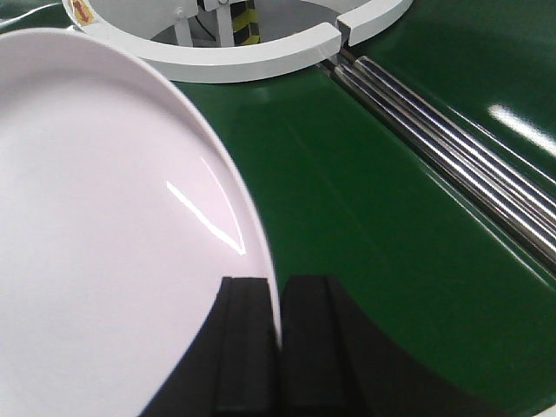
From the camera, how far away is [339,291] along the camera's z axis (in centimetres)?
10.2

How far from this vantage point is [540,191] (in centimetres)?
49.9

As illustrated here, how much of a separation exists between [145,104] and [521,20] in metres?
0.75

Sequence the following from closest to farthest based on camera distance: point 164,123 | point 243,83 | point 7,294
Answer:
point 164,123 → point 7,294 → point 243,83

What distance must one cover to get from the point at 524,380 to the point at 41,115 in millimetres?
419

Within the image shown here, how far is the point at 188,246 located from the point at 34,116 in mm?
84

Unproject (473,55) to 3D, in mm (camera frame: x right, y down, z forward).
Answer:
(295, -210, 654)

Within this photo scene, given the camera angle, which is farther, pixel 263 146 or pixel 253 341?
pixel 263 146

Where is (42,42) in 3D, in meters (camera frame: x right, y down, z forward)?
(-0.082, -0.053, 0.150)

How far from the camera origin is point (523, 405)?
366 millimetres

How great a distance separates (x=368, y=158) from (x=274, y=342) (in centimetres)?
46.9

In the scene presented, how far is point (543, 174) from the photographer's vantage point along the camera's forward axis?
1.689 feet

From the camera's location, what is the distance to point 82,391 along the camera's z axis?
15.7 cm

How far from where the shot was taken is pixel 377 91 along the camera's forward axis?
0.61m

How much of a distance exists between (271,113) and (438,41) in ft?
1.00

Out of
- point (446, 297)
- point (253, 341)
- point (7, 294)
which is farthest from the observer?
point (446, 297)

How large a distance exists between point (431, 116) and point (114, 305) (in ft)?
1.69

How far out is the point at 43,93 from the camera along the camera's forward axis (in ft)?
0.55

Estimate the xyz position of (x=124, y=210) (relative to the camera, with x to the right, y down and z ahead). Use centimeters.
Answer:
(-5.7, 0.6, 16.2)

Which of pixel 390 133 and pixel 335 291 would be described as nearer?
pixel 335 291

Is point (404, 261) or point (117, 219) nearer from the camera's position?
point (117, 219)

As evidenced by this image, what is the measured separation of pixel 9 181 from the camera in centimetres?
17.5

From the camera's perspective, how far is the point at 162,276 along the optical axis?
156 mm
